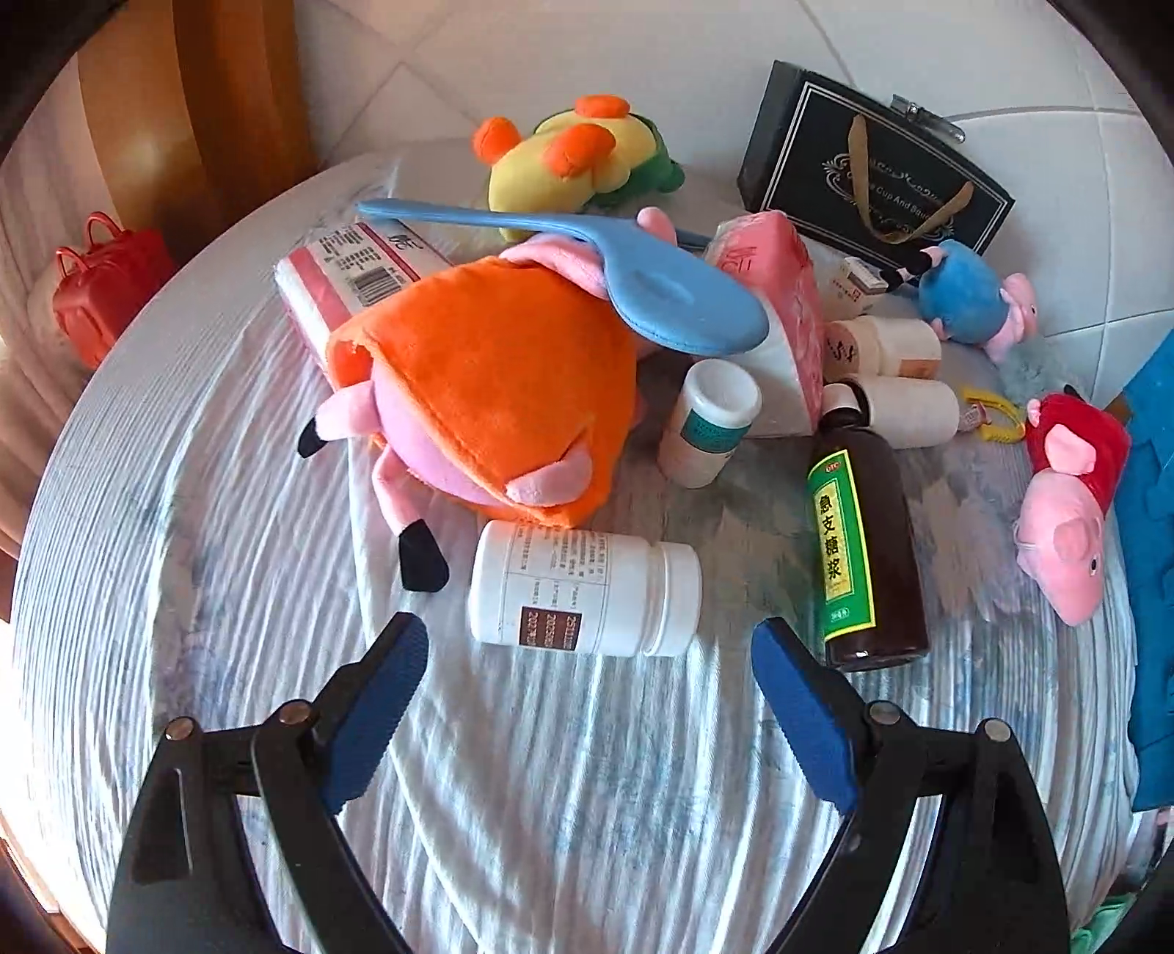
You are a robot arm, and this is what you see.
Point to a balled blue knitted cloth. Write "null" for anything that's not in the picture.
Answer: null
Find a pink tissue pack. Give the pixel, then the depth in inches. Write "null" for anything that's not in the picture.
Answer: column 778, row 325, 6.7 inches
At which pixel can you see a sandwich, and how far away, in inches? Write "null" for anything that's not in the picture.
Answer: null
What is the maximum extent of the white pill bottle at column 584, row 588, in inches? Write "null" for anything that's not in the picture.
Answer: 3.0 inches
